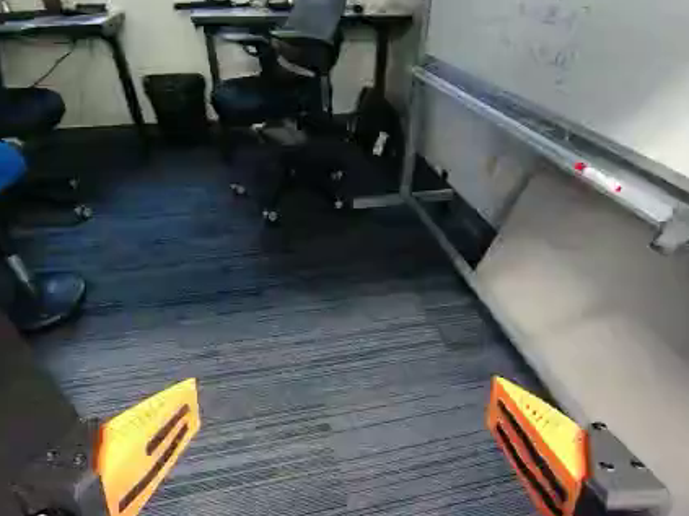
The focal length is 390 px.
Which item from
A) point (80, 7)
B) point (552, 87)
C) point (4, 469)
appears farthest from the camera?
point (80, 7)

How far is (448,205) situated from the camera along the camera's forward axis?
205.9cm

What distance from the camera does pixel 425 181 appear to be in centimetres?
219.6

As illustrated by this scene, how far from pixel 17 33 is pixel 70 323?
1.532 metres

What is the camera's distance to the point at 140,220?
191.2 centimetres

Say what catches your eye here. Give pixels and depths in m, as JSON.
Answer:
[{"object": "whiteboard", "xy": [598, 20], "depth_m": 0.845}]

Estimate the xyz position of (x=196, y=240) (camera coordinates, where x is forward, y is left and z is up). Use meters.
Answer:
(1.787, 0.686, 0.079)

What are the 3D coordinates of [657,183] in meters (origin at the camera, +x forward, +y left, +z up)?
(0.742, -0.576, 0.136)

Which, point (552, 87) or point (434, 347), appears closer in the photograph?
point (552, 87)

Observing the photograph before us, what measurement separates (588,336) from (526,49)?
772 millimetres

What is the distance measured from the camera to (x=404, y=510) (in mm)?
876

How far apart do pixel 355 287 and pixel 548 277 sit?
676 mm

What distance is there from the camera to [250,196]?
7.021 ft

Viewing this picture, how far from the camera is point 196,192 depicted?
2.156 metres

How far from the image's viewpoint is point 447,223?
1948 millimetres

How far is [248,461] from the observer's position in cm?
95.5

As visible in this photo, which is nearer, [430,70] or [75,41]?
[430,70]

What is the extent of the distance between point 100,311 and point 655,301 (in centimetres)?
168.1
